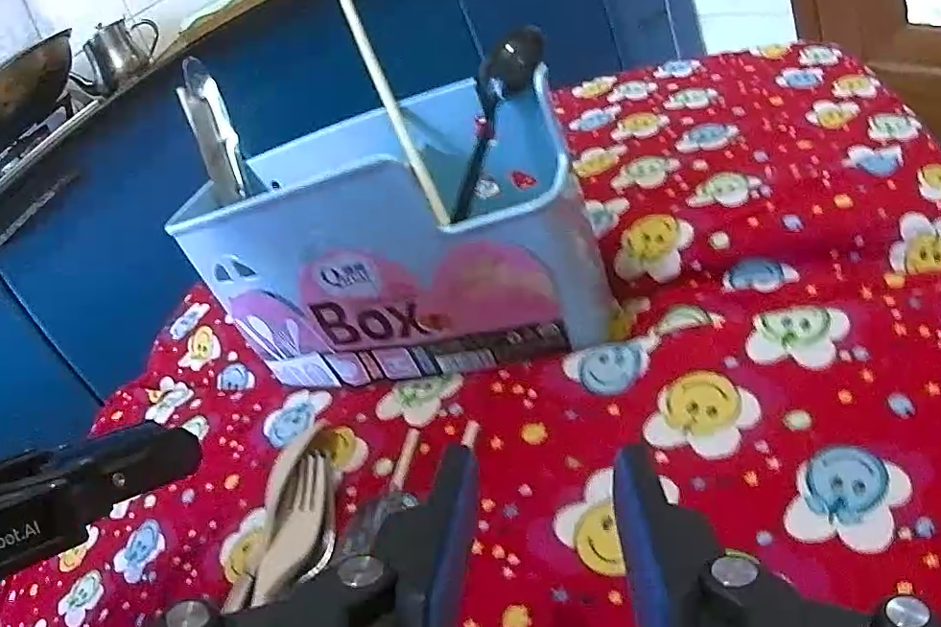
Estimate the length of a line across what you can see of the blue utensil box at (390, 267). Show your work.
Physical size: about 12.7 cm
Edges: (352, 118), (418, 377)
Apparent size = sqrt((418 - 352)^2 + (377 - 118)^2) = 267 px
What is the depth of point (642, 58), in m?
1.34
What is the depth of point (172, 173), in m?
0.68
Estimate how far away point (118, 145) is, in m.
0.61
